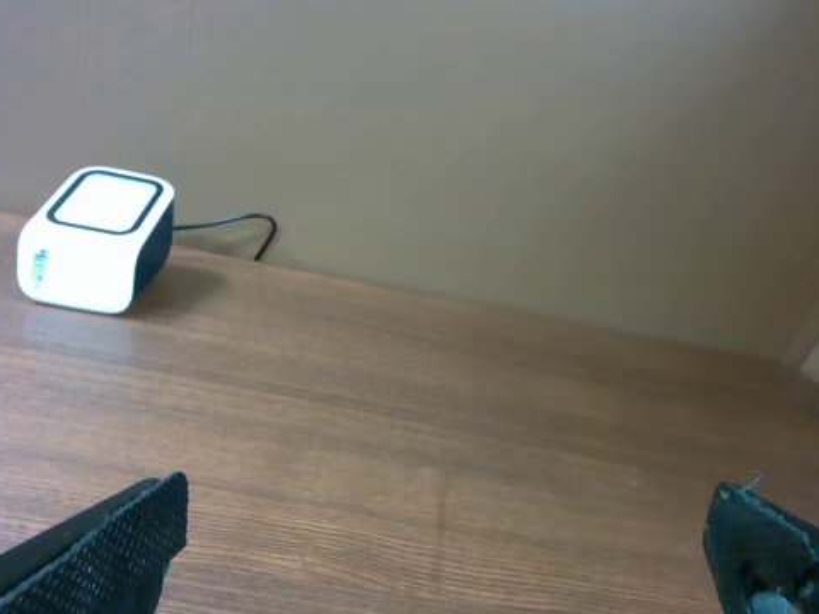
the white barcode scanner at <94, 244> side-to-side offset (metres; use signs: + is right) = -0.278
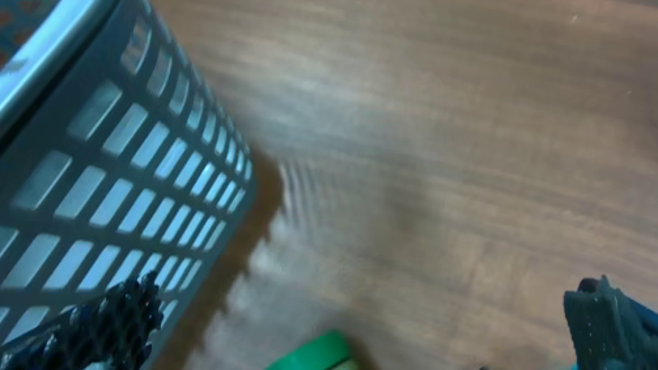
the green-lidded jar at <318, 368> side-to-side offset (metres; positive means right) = -0.029
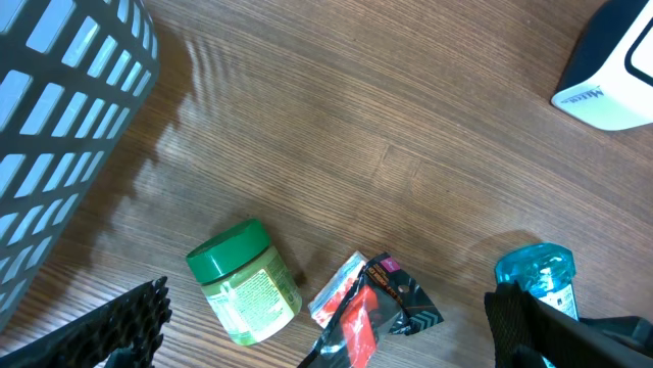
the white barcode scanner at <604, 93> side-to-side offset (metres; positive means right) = +0.255
